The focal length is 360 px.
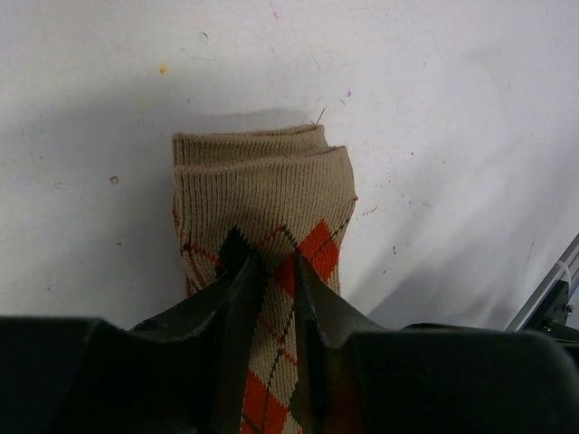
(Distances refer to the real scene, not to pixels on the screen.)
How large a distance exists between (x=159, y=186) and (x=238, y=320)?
7.2 centimetres

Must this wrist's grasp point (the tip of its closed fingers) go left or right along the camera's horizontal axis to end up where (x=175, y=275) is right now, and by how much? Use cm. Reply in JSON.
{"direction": "left", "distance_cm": 3.9}

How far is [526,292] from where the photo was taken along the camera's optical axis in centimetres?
39.9

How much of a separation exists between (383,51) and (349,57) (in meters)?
0.028

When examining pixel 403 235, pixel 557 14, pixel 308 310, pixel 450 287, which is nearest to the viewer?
pixel 308 310

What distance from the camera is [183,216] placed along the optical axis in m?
0.129

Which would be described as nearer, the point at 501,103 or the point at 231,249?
the point at 231,249

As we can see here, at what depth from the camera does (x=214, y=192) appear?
0.429 feet

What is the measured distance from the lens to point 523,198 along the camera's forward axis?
1.160 ft

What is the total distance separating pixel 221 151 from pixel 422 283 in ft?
0.620

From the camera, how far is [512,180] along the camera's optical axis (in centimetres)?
33.0

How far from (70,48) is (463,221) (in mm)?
277

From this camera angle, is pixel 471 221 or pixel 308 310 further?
pixel 471 221

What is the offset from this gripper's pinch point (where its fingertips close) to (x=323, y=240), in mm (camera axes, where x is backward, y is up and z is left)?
(-8, 8, -21)

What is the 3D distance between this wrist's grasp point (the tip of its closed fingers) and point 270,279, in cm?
0.8

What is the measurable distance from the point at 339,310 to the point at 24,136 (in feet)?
0.346

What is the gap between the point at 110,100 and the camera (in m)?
0.118

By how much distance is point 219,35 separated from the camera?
0.138 metres

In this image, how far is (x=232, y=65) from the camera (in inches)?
5.65

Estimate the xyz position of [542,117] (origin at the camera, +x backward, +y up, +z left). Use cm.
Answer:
(-35.5, 10.4, -25.8)

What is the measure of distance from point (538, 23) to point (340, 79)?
0.265 m

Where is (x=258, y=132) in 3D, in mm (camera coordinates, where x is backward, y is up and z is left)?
(-148, 36, 12)

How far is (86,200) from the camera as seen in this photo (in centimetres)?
11.8

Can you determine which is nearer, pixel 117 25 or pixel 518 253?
pixel 117 25

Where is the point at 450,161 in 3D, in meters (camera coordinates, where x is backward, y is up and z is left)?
(-0.257, 0.042, -0.119)

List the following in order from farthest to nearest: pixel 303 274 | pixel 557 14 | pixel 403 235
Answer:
pixel 557 14 > pixel 403 235 > pixel 303 274

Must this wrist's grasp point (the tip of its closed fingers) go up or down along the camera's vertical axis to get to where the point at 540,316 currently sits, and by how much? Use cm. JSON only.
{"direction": "down", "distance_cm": 9.8}
